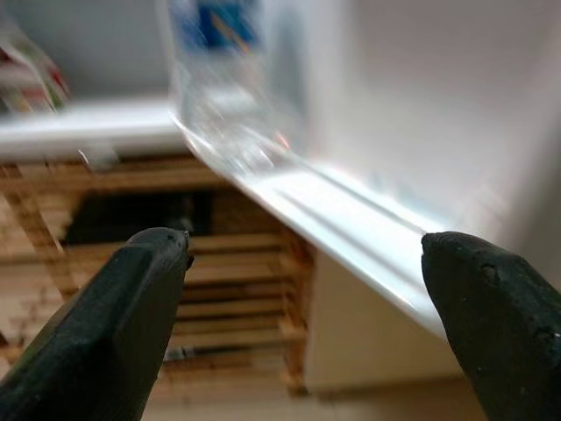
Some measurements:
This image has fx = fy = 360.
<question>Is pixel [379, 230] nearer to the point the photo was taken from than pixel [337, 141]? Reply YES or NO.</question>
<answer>YES</answer>
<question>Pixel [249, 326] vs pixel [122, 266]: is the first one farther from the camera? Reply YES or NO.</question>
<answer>YES</answer>
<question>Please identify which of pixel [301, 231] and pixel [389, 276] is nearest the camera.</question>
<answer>pixel [389, 276]</answer>
